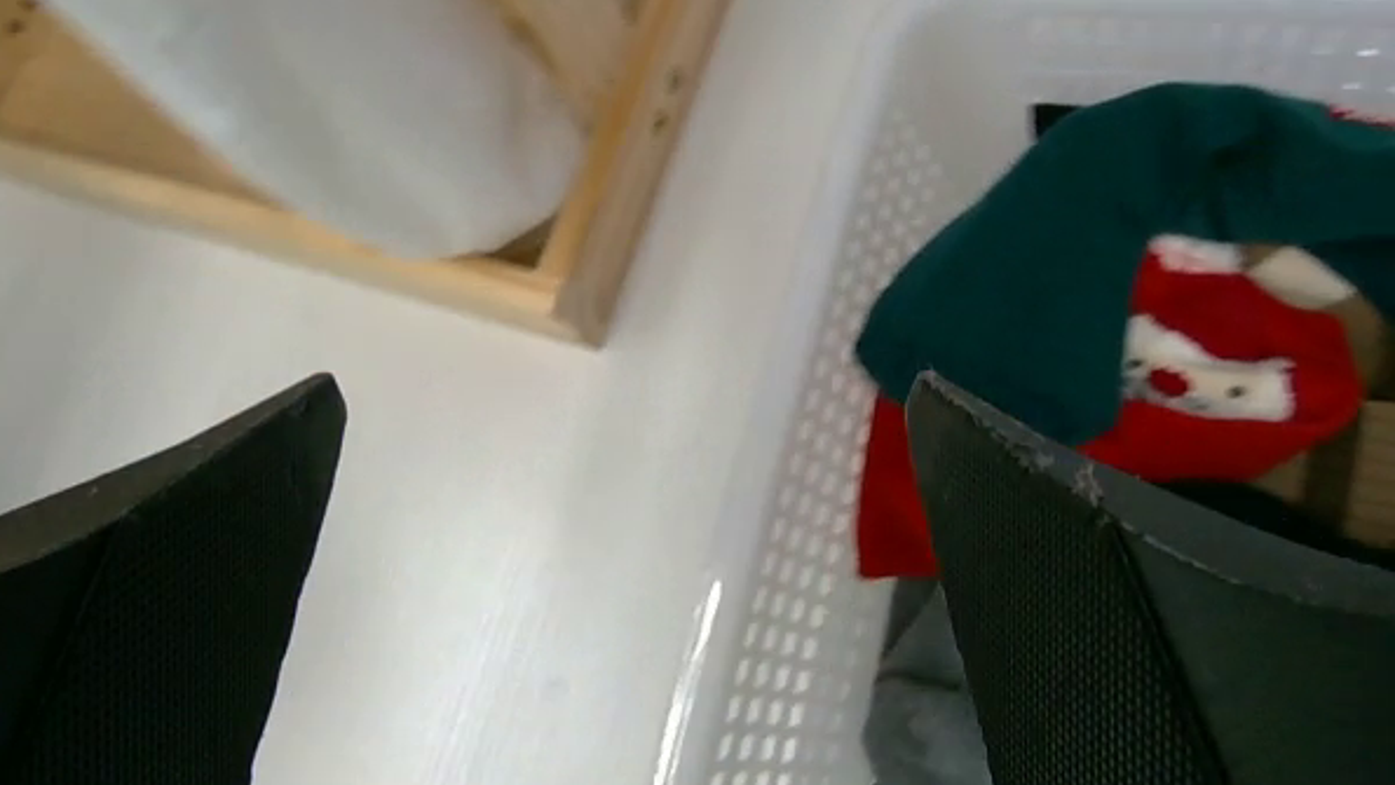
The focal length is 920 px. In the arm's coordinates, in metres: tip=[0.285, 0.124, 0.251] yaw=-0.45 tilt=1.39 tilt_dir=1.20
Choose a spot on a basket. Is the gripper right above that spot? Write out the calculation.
Basket: pixel (990, 41)
Spot straight below the gripper: (844, 581)
Error right in the picture ~ 0.079 m
Error up in the picture ~ 0.168 m
Picture right, in the arm's axes = (cos(yaw), sin(yaw)) = (cos(-0.45), sin(-0.45)) = (0.900, -0.435)
Picture up, in the arm's axes = (-sin(yaw), cos(yaw)) = (0.435, 0.900)
Move = error right * picture right + error up * picture up = 0.079 * (0.900, -0.435) + 0.168 * (0.435, 0.900) = (0.144, 0.117) m
Goal = tip + move = (0.285, 0.124) + (0.144, 0.117) = (0.429, 0.241) m
Distance to move = sqrt(0.144**2 + 0.117**2) = 0.186 m
Lined up (within 0.02 m)? 0.186 >= 0.02, so no
